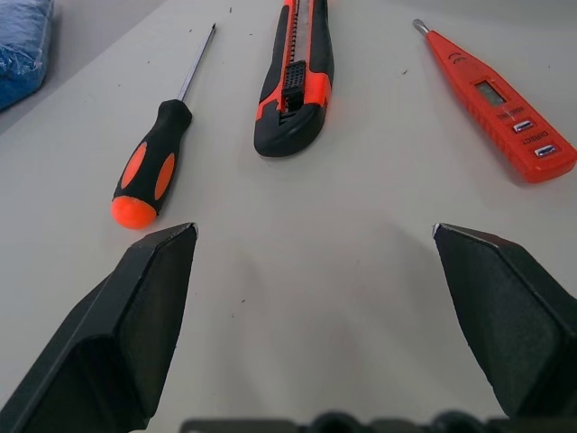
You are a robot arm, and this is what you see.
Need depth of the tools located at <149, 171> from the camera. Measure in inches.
Roughly 6.7 inches
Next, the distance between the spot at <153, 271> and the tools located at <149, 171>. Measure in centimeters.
Roughly 11.2 centimeters
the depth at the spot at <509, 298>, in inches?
Roughly 2.7 inches
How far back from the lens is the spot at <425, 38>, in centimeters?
Roughly 17.3 centimeters
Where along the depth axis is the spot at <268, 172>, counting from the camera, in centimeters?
Roughly 16.4 centimeters
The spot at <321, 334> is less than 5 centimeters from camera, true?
No
